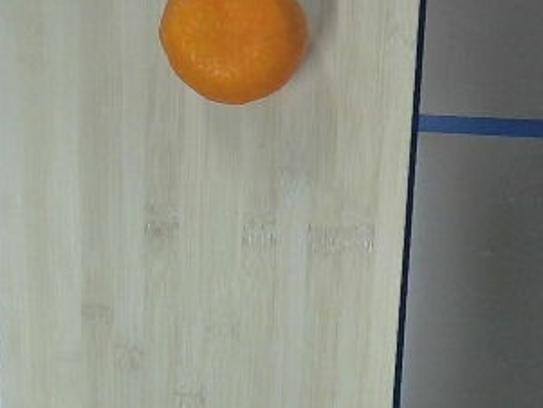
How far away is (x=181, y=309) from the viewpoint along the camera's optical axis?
0.504 m

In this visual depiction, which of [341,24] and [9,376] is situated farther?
[9,376]

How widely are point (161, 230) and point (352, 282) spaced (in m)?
0.115

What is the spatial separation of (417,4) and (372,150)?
82 mm

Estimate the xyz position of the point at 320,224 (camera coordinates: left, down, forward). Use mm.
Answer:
(-28, 12, 482)

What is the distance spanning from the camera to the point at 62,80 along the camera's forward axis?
1.625 ft

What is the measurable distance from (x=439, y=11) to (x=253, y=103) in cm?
11.5

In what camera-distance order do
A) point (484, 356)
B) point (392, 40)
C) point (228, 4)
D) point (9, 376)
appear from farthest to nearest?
point (9, 376)
point (484, 356)
point (392, 40)
point (228, 4)

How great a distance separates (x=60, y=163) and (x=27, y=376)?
0.135 metres

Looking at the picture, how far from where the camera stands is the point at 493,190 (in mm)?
475

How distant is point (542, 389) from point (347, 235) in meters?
0.152

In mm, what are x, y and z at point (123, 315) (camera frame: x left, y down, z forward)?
(88, 67, 512)

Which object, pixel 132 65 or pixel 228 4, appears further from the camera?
pixel 132 65

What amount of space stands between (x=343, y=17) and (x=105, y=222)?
18.1 cm

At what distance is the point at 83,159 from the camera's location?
1.640ft

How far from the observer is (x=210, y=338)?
0.504 metres

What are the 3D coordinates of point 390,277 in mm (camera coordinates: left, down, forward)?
(-69, 42, 481)

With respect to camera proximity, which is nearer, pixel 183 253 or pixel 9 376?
pixel 183 253

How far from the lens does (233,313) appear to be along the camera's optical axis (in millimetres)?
499

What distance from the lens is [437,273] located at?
19.18 inches

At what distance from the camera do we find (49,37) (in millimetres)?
493

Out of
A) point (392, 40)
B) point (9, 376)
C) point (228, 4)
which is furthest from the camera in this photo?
point (9, 376)

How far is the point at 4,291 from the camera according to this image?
52.3 cm
